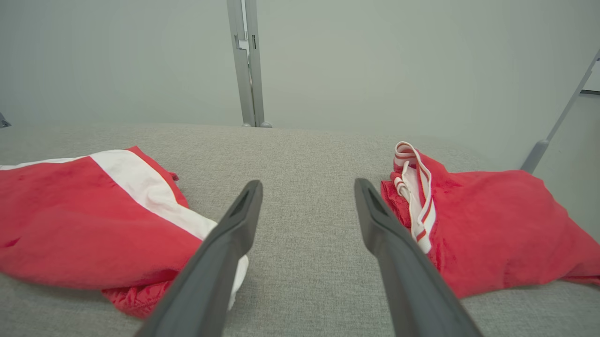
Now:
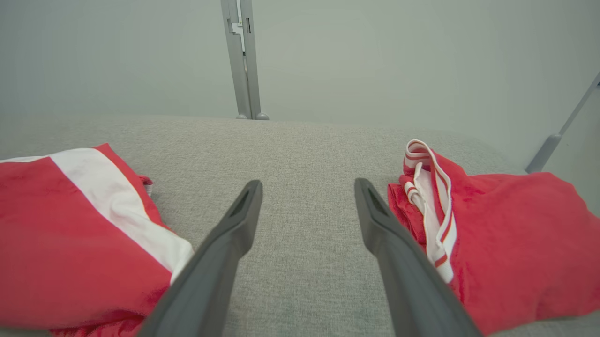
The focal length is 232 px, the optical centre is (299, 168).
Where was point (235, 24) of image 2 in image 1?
[242, 41]
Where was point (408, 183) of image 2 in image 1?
[397, 178]
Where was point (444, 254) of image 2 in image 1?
[423, 230]
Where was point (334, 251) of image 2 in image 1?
[335, 234]
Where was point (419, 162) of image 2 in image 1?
[406, 160]
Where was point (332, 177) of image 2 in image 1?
[332, 175]
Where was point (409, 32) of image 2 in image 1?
[402, 48]
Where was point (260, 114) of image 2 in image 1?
[264, 123]
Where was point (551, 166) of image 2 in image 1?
[540, 170]
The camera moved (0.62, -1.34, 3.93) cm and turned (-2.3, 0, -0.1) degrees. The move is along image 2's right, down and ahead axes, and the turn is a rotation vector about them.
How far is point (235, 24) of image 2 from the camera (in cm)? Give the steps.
In image 1: (242, 41)
Lens distortion: small
With the camera's turn undone = (242, 41) rotated by (2.3, 0, 0.1) degrees = (241, 29)
Shift in x = 241 - 235 = 6 px, too small to triangulate
Depth: about 60.0 cm
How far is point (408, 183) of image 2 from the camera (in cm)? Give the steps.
In image 1: (397, 178)
Lens distortion: small
With the camera's turn undone = (397, 178) rotated by (2.3, 0, 0.1) degrees = (397, 169)
Shift in y = 169 - 183 = -14 px
Pixels from centre = 169 - 168 = 1 px
Depth = (focal length * move down - pixels from centre * move ahead) / shift = (232 * (-1.34) - 1 * 3.93) / (-14) = (-310.88 - 3.93) / (-14) = -314.81 / (-14) = 22.5 cm
